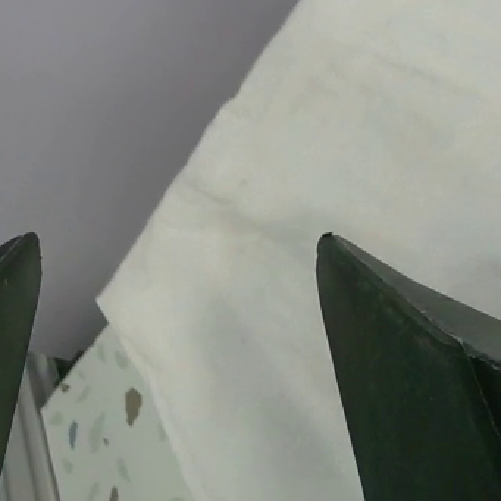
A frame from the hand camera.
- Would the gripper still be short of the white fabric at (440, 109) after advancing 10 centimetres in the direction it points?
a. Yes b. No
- b
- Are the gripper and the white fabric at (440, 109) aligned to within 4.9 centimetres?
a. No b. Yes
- a
